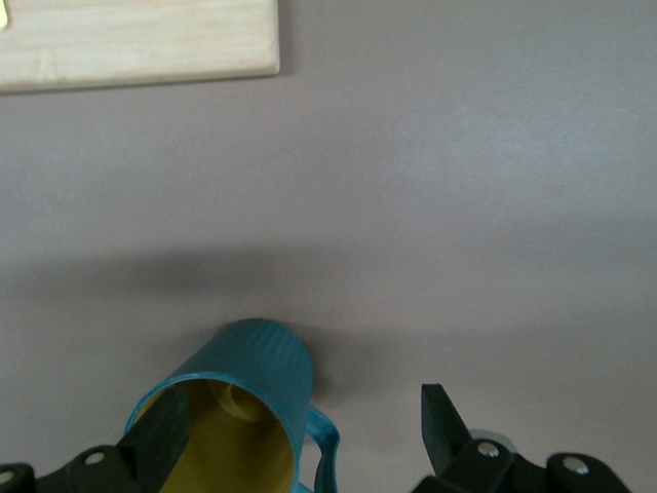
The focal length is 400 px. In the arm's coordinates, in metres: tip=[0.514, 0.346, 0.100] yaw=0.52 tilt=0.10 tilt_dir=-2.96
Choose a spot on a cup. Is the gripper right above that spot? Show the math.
Cup: pixel (257, 370)
Where the gripper would land: (326, 325)
Gap right in the picture: about -0.026 m
Gap up in the picture: about 0.000 m
Picture right, in the arm's axes = (cos(yaw), sin(yaw)) = (cos(0.52), sin(0.52)) = (0.868, 0.497)
Picture up, in the arm's axes = (-sin(yaw), cos(yaw)) = (-0.497, 0.868)
Move = gap right * picture right + gap up * picture up = -0.026 * (0.868, 0.497) + 0.000 * (-0.497, 0.868) = (-0.023, -0.013) m
New position = tip + move = (0.514, 0.346) + (-0.023, -0.013) = (0.491, 0.333) m
Length of the move = sqrt((-0.023)^2 + (-0.013)^2) = 0.026 m
Lined up (within 0.02 m)? 0.026 >= 0.02, so no
